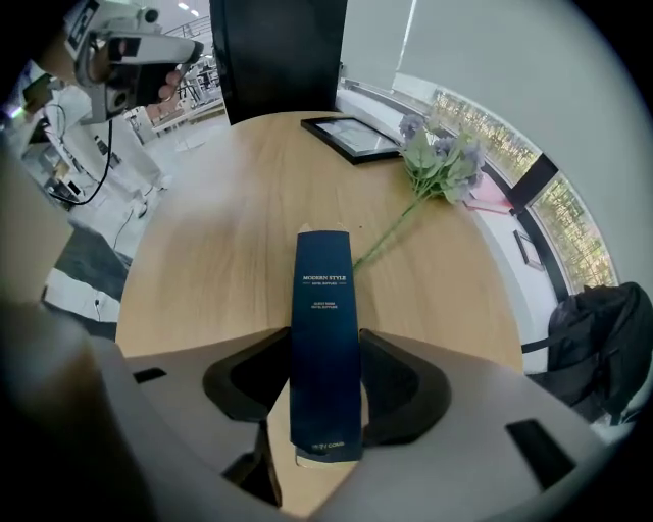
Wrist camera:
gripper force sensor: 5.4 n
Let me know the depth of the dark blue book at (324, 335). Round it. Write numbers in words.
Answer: Three inches.
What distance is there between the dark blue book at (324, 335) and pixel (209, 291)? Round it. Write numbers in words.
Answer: Four inches.
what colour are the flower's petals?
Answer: pale purple
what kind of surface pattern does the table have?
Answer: light wood grain
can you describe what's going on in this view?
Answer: a gripper is holding a dark blue book-like item with small printed text above a light wooden table. a picture frame and an artificial-looking flower stem lie on the table, and a black bag sits off to the right near some windows. on the left there's some robotic-looking equipment and a hand holding a device.
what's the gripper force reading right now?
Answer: 5.4 n
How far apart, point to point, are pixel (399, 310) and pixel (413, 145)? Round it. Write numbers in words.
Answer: Nine inches.
